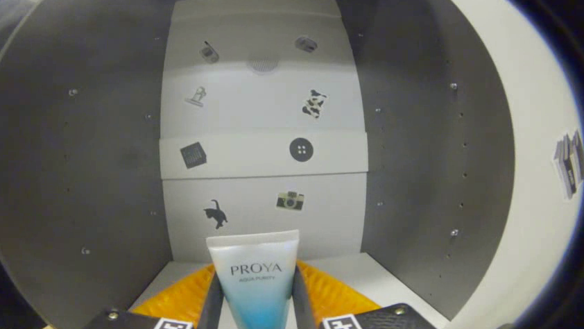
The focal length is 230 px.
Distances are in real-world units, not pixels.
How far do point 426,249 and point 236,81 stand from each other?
0.380 meters

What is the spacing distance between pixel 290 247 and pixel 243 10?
472 mm

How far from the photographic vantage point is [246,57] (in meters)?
0.347

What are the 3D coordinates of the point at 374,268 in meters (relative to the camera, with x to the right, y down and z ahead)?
(0.131, 0.174, 0.294)

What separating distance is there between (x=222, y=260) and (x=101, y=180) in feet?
0.552

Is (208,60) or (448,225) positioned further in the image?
(208,60)

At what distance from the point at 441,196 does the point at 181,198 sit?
1.149 ft

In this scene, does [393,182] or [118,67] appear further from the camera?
[393,182]

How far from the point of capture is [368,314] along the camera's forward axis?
67 millimetres

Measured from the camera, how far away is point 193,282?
10.3 centimetres

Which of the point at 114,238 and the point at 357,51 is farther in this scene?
the point at 357,51

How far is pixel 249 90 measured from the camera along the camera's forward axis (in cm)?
34.5

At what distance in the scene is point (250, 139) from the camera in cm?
34.0

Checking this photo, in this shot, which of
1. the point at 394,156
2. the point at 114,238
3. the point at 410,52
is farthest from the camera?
the point at 394,156

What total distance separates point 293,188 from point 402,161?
0.551 ft

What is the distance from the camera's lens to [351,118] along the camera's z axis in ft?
1.210

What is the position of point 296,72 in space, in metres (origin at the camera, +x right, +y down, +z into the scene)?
(0.012, -0.179, 0.359)

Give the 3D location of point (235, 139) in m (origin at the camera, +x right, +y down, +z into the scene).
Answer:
(-0.085, -0.044, 0.336)

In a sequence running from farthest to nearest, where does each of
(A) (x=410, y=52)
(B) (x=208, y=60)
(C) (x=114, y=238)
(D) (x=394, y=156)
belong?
(B) (x=208, y=60), (D) (x=394, y=156), (A) (x=410, y=52), (C) (x=114, y=238)

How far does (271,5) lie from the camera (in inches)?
13.96

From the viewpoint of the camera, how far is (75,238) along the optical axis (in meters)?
0.116

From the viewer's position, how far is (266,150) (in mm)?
344

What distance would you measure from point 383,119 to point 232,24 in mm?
329
